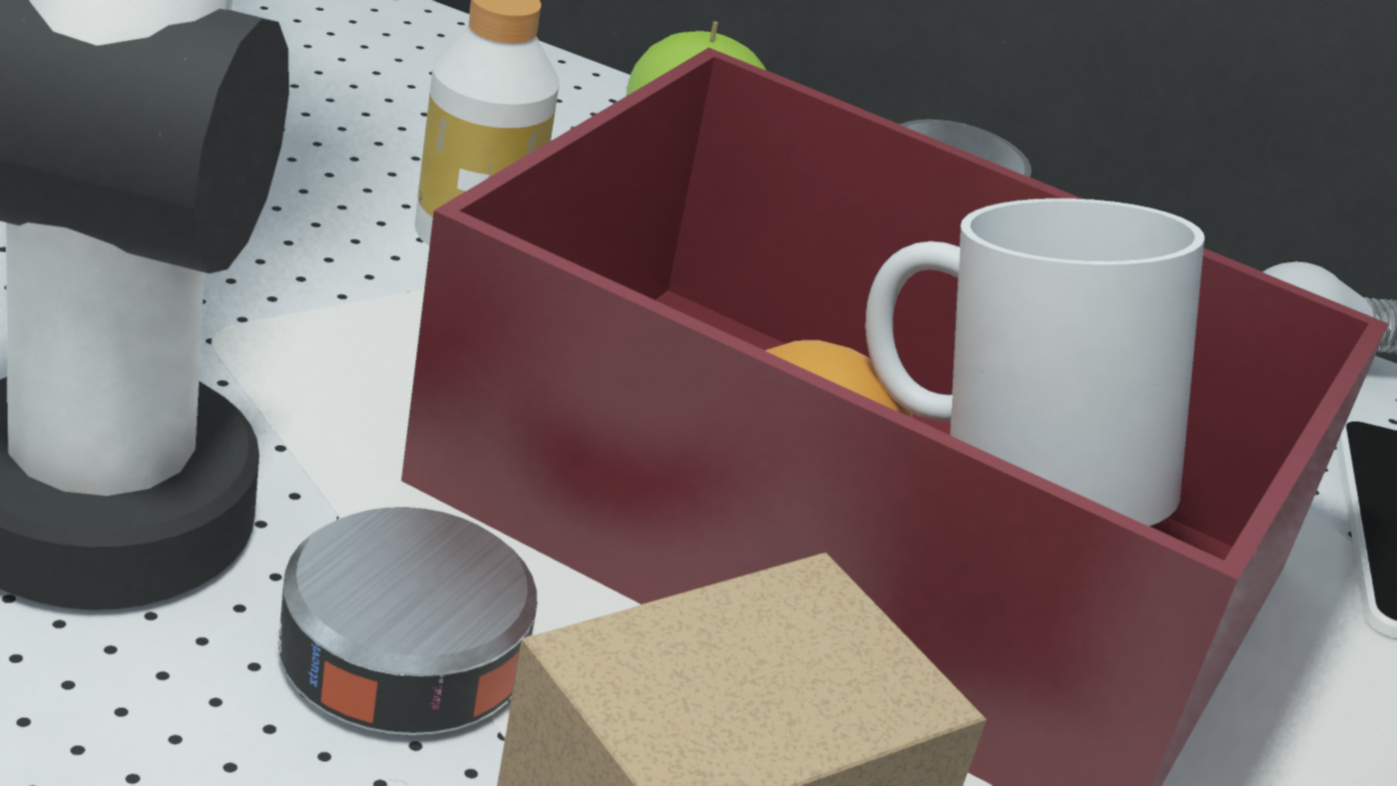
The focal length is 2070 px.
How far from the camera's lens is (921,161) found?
845 mm

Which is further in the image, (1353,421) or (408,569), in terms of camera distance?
(1353,421)

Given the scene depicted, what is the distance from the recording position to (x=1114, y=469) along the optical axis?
0.698 meters

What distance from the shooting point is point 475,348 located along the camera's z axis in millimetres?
744

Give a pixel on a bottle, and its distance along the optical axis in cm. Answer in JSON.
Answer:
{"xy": [485, 103], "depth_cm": 89.0}

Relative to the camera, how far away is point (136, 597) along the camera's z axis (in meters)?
0.702

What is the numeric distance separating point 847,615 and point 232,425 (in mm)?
251

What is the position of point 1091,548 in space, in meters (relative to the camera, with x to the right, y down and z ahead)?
(0.123, 0.049, 0.650)

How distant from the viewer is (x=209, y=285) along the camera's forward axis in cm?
88.0

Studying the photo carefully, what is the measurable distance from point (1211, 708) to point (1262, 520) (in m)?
0.133

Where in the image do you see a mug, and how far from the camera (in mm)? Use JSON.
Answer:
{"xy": [1064, 344], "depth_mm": 683}

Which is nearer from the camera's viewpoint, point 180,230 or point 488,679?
point 180,230

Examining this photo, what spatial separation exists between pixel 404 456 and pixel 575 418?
86 mm

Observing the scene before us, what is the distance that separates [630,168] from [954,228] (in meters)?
0.135

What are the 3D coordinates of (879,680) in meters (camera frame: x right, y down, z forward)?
(0.053, 0.084, 0.603)

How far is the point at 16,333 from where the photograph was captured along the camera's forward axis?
0.676 meters

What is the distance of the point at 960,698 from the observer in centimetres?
60.3

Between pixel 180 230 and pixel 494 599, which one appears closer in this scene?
pixel 180 230

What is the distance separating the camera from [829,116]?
0.857 metres
